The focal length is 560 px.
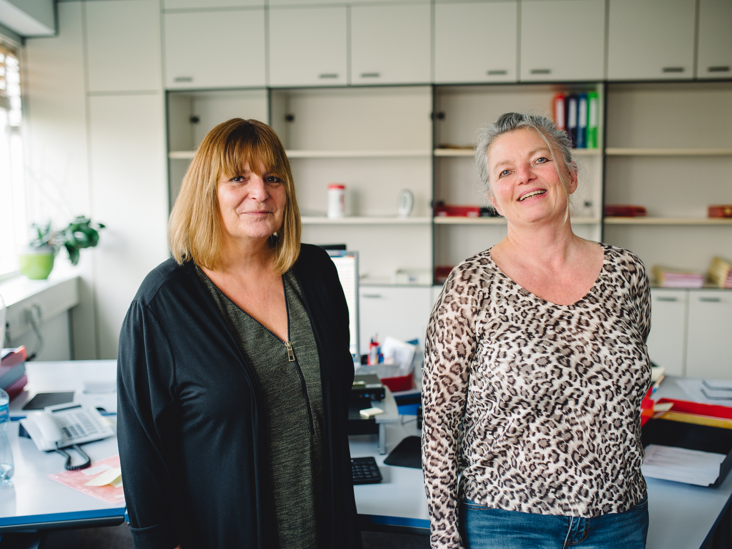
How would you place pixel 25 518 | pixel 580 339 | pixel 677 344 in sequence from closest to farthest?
pixel 580 339 → pixel 25 518 → pixel 677 344

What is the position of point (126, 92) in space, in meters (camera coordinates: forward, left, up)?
(3.79, 1.62, 1.23)

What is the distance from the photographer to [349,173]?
3.90 m

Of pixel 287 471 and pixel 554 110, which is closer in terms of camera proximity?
pixel 287 471

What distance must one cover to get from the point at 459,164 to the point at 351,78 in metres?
0.93

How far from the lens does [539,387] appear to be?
42.9 inches

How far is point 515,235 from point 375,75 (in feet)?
8.18

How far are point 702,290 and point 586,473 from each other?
2856 mm

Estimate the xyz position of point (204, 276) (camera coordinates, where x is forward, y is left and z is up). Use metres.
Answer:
(1.24, 0.36, 0.00)

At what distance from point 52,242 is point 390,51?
2461mm

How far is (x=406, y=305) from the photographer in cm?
361

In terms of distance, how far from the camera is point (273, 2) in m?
3.49

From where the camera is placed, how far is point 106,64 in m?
3.77

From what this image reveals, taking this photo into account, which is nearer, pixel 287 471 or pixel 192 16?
pixel 287 471

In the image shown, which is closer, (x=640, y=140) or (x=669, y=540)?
(x=669, y=540)

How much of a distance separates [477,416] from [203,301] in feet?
2.04

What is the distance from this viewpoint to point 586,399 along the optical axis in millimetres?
1097

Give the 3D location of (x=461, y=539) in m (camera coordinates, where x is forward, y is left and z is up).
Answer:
(1.14, -0.20, -0.55)

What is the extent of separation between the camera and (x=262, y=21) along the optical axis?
3.51 metres

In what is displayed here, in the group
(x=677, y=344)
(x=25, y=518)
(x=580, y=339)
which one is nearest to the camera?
(x=580, y=339)

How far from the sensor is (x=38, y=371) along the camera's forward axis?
7.88 feet

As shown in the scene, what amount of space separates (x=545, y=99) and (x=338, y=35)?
1.42 meters

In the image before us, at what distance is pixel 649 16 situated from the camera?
3.27 metres
